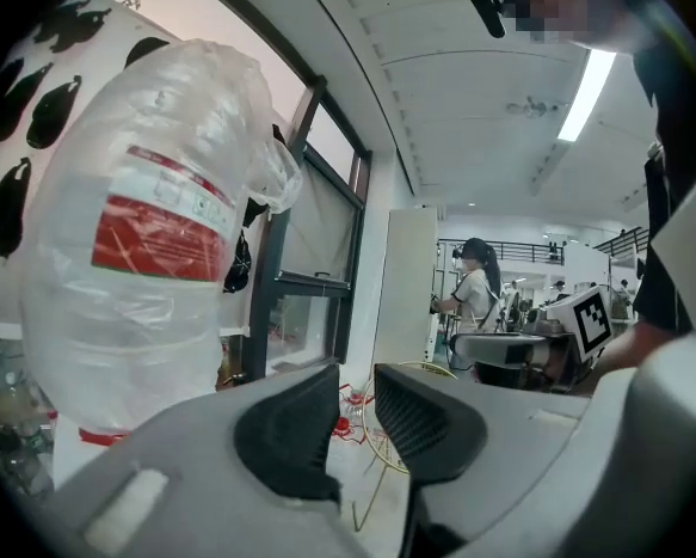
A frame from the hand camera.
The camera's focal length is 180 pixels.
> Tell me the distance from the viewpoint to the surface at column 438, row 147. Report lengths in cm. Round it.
183 cm, roughly.
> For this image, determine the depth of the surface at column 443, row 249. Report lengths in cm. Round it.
I'd estimate 218 cm.
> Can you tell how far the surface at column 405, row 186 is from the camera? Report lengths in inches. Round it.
The camera is 86 in from the surface at column 405, row 186.
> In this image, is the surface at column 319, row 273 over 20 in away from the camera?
Yes.
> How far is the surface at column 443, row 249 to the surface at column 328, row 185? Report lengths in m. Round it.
Approximately 1.69 m.
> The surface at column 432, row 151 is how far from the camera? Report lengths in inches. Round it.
Maybe 75 in.
